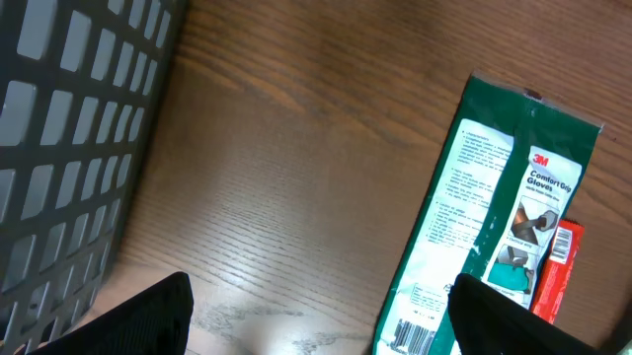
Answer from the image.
Question: If you had to point to where the green pack is, would you point right or left of centre?
Answer: right

Question: If a conveyor moved the green pack sideways until it reached the gripper, would it carry the green pack right or left in the camera image?
Answer: left

